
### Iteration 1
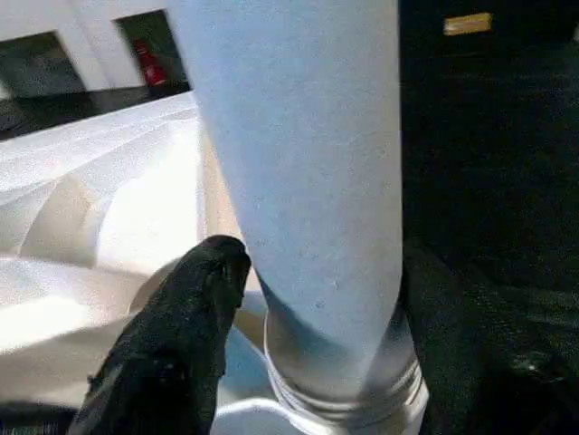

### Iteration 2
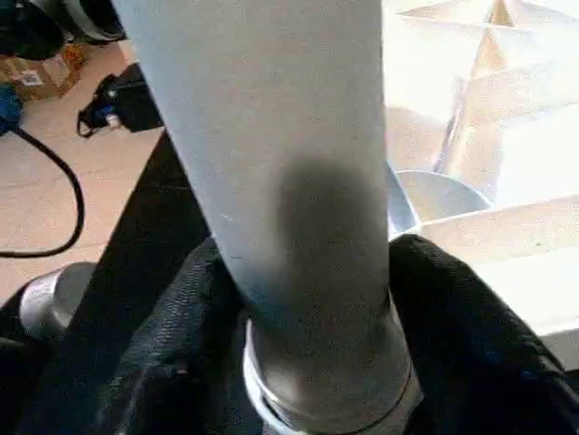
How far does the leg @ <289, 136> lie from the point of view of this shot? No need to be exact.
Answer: 2 inches
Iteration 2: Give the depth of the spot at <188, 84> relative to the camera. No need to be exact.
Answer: 2 inches
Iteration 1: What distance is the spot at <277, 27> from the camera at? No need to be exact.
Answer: 2 inches
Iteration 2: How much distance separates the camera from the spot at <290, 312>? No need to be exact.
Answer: 3 inches
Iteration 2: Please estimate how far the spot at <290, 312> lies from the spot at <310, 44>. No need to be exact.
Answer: 2 inches
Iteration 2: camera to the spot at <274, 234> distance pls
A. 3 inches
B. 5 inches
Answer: A.
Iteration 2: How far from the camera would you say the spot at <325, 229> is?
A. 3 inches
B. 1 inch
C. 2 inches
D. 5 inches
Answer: A.
